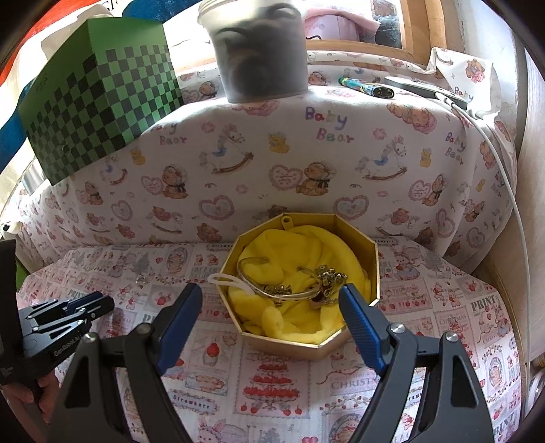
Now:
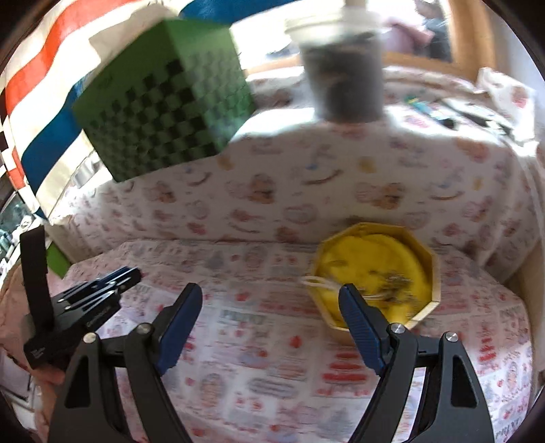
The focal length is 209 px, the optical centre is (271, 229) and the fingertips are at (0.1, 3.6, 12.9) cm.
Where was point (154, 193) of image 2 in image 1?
[85, 195]
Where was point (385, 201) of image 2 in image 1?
[310, 186]
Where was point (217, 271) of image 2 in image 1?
[141, 275]
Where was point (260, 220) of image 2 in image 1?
[178, 218]
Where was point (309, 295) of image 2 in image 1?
[221, 296]
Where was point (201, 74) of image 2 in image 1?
[115, 68]
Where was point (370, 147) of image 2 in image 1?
[280, 122]
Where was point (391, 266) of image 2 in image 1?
[323, 261]
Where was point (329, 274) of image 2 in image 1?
[243, 272]
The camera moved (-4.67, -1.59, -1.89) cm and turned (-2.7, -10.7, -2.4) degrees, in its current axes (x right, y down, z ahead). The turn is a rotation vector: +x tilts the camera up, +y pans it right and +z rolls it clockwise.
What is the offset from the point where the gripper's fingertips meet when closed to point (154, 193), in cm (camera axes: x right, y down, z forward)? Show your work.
Same point in image 1: (85, 195)
Lens distortion: too large to triangulate
Depth ≈ 25.2 cm
Right of the camera ≈ -15.9 cm
Down from the camera ≈ -5.0 cm
Offset = (right, down, depth) - fingertips = (-15.9, -5.0, 25.2) - (0.1, 3.6, 12.9) = (-16.0, -8.6, 12.3) cm
Between the fingers? no
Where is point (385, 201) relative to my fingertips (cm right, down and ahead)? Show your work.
Same point in image 1: (310, 186)
Lens distortion: too large to triangulate
Depth ≈ 18.9 cm
Right of the camera ≈ 11.7 cm
Down from the camera ≈ -2.9 cm
Offset = (right, down, depth) - fingertips = (11.7, -2.9, 18.9) - (0.1, 3.6, 12.9) = (11.6, -6.5, 6.0) cm
Between the fingers? no
